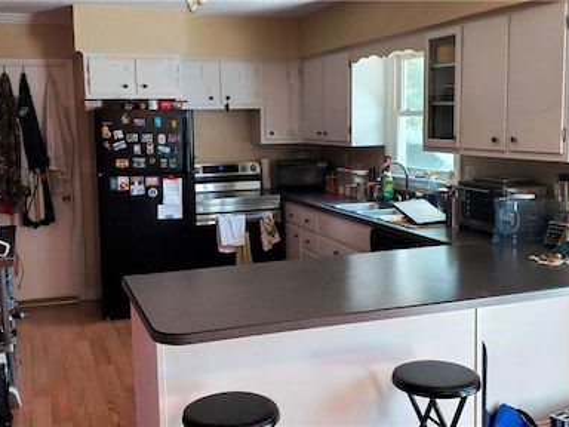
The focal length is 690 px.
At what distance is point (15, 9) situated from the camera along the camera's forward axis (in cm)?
501

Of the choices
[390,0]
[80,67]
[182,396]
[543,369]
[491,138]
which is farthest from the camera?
[80,67]

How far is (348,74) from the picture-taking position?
5000 mm

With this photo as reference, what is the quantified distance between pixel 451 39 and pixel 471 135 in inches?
22.0

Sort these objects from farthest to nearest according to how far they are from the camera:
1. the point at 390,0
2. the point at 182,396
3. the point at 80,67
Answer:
the point at 80,67 → the point at 390,0 → the point at 182,396

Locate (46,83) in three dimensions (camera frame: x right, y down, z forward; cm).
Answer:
(-188, -103, 542)

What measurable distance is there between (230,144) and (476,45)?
2883 mm

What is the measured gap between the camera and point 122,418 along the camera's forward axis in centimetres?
347

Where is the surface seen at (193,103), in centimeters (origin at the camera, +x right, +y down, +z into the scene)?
(-75, -90, 562)

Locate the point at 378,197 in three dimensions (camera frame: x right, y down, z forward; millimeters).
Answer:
(685, -113, 5019)

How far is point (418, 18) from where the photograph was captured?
406cm

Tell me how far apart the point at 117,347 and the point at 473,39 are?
2915 millimetres

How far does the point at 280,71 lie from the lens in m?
5.84

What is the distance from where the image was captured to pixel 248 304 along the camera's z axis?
228 cm

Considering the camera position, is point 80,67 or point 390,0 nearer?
point 390,0

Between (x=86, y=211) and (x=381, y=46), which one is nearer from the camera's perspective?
(x=381, y=46)

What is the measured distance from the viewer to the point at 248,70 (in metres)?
5.73

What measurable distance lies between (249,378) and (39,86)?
391cm

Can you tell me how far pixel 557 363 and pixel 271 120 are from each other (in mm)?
3483

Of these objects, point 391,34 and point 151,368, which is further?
point 391,34

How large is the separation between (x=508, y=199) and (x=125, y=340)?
108 inches

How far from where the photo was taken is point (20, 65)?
532 centimetres

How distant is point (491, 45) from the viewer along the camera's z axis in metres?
3.42
